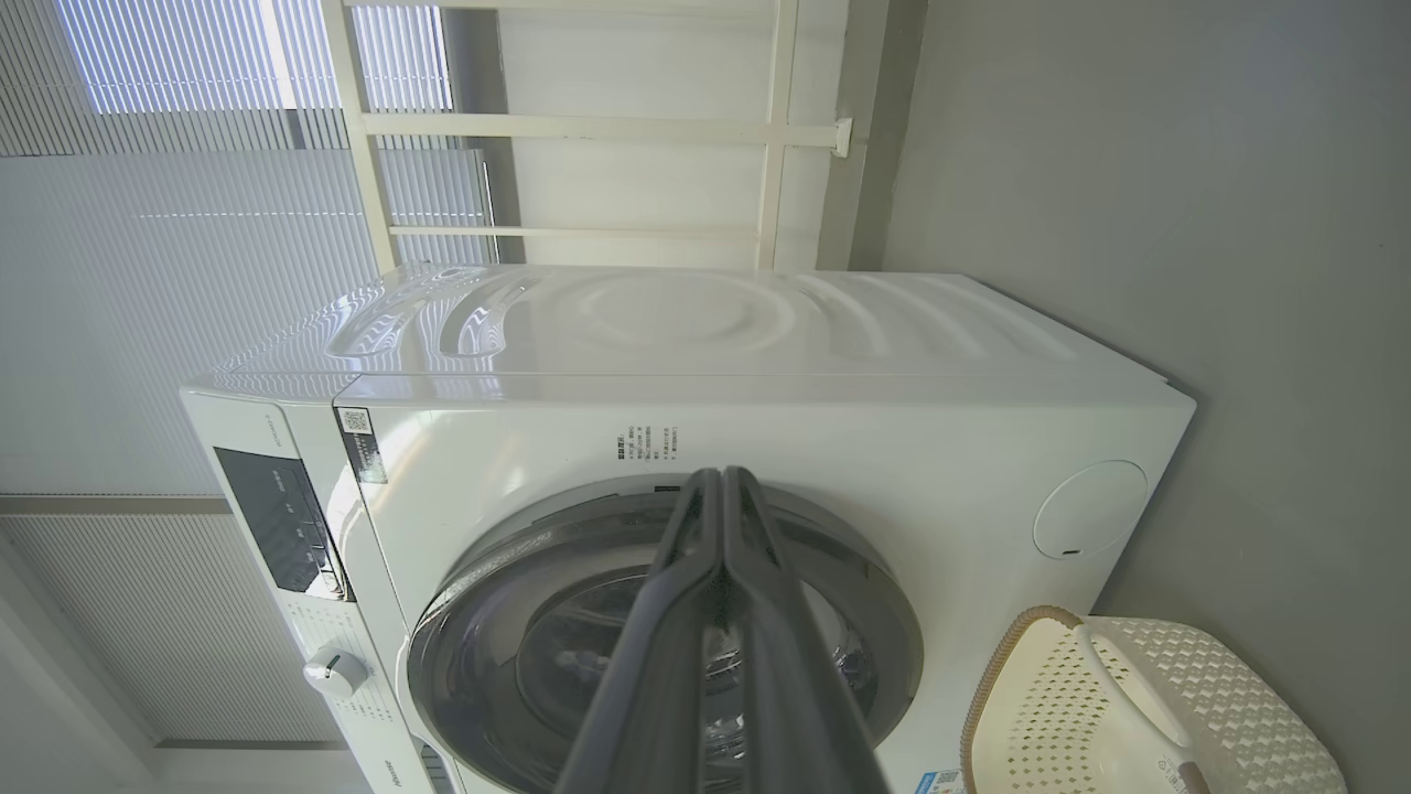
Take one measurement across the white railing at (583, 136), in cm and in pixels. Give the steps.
True size ≈ 84.8 cm
Edge pixels: (348, 136), (850, 136)
Size in the image = 850 − 348 = 502 px
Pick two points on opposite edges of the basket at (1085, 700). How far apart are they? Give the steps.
True size ≈ 23.3 cm
Edge pixels: (975, 700), (1281, 700)
Size in the image = 1281 − 975 = 306 px
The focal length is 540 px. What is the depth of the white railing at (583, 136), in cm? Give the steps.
Depth = focal length × true size ÷ size in the image = 540 × 84.8 ÷ 502 = 91.2 cm
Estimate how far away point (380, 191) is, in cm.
92.1
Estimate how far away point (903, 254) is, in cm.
91.2
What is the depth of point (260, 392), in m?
0.38
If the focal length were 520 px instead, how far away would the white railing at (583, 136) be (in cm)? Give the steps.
Depth = focal length × true size ÷ size in the image = 520 × 84.8 ÷ 502 = 87.8 cm
